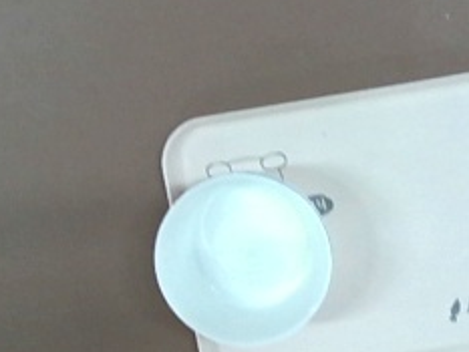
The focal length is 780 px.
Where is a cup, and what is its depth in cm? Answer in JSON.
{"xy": [244, 250], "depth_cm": 56.5}
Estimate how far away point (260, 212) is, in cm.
55.8
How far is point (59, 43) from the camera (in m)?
0.56
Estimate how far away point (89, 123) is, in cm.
57.3
